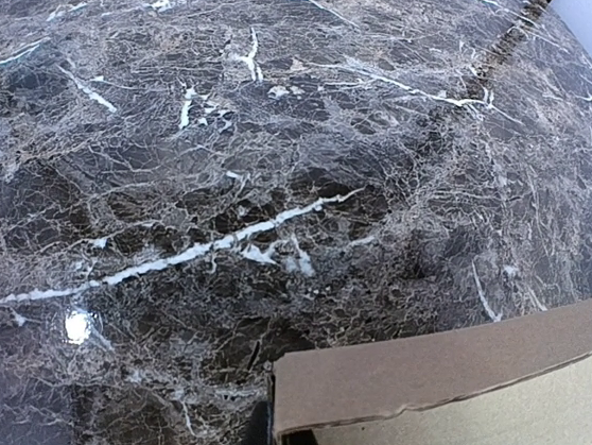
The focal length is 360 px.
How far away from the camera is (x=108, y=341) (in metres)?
0.177

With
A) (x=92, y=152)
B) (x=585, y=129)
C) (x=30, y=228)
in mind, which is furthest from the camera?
(x=585, y=129)

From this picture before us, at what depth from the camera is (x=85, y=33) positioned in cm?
26.1

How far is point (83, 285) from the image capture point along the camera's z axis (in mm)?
185

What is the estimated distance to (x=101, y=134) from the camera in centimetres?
22.5

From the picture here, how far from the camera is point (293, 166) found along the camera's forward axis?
243 mm

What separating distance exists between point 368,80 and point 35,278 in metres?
0.292

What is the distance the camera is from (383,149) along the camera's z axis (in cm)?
26.4

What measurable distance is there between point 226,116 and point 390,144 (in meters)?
0.124

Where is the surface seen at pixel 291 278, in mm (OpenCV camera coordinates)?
(-3, 33, 212)

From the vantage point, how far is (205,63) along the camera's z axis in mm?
266

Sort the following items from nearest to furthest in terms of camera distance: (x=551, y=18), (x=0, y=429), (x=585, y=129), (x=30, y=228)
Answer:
(x=0, y=429), (x=30, y=228), (x=585, y=129), (x=551, y=18)

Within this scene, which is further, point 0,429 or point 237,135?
point 237,135

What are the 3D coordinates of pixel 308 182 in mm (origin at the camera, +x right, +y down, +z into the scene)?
(8, -27, 240)

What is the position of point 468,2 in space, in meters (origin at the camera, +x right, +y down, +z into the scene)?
(0.247, -0.306, 0.409)

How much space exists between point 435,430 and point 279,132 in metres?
0.210

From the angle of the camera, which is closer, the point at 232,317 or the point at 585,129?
the point at 232,317

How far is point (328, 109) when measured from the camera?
269 millimetres

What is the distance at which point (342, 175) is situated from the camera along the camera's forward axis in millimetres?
247

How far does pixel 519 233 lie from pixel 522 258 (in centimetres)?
2.2

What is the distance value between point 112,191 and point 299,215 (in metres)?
0.121

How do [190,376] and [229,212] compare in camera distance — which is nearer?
[190,376]

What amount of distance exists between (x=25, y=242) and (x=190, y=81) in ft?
0.546
